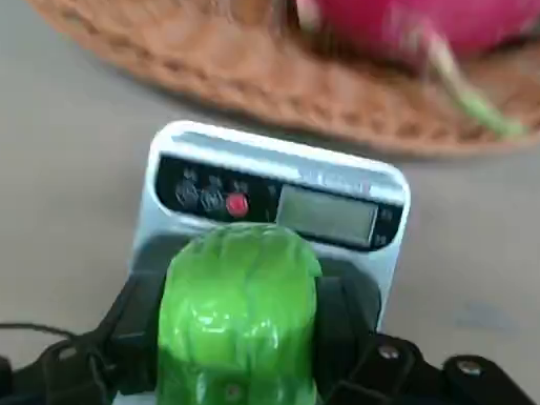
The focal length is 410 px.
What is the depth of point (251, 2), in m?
0.23
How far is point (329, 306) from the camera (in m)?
0.12
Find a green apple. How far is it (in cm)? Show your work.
Pixel: (237, 310)
Edges: (159, 316), (316, 319)
Size in pixels = √((316 - 159)² + (319 - 316)²) = 157 px
True size ≈ 4.3 cm
Distance from the camera = focal length × true size / size in pixels = 410 × 4.3 / 157 = 11.2 cm
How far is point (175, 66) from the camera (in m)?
0.18
